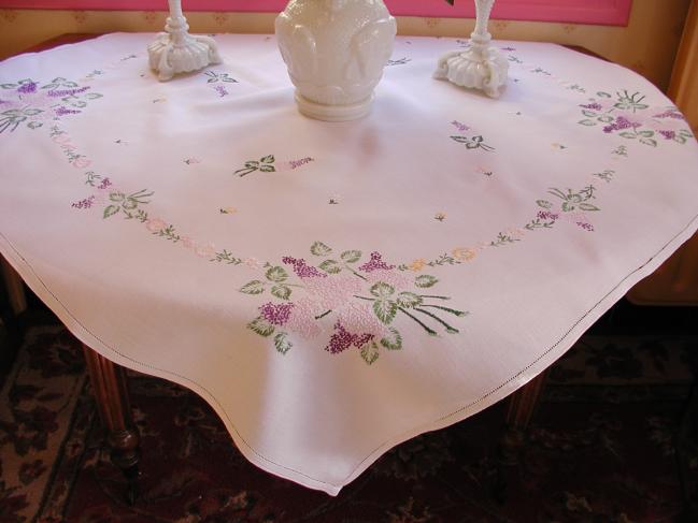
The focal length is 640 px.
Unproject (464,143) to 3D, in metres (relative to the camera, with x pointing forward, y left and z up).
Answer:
(1.12, -0.20, 0.21)

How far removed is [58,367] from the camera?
69.9 inches

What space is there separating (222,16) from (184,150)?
2.84ft

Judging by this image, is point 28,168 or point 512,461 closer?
point 28,168

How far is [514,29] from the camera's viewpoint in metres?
1.78

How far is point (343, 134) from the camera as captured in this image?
3.69ft

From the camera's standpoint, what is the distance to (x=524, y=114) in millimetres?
1231

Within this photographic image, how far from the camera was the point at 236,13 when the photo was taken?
5.76 feet

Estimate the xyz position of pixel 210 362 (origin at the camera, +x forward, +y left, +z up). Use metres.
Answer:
(0.72, 0.16, -0.11)

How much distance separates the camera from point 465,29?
70.5 inches

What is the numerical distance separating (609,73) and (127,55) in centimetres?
111

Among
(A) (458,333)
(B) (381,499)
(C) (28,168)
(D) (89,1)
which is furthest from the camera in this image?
(D) (89,1)

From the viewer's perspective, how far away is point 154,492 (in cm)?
142

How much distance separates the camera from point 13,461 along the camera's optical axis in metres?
1.50

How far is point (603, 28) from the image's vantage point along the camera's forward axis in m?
1.78

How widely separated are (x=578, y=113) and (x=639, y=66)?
759 millimetres

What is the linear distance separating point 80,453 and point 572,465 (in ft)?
3.85

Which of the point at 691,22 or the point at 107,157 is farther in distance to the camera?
the point at 691,22

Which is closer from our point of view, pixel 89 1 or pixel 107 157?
pixel 107 157

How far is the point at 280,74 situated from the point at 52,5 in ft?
2.50

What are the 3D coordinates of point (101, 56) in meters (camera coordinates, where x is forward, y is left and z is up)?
(1.48, 0.57, 0.48)

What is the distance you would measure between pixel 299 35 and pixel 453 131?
0.32 meters

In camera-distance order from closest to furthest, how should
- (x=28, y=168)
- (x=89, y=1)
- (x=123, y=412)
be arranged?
(x=28, y=168) → (x=123, y=412) → (x=89, y=1)
